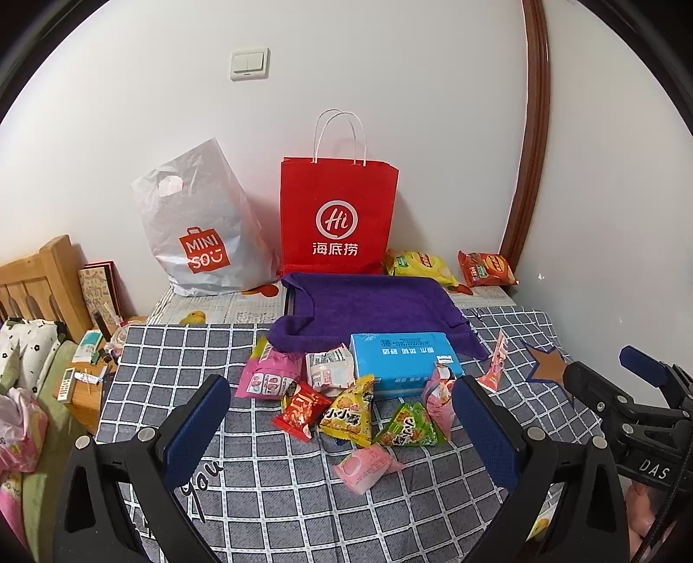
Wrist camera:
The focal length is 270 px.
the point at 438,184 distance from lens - 63.1 cm.
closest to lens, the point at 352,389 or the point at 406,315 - The point at 352,389.
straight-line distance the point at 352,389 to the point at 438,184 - 58.6 cm.
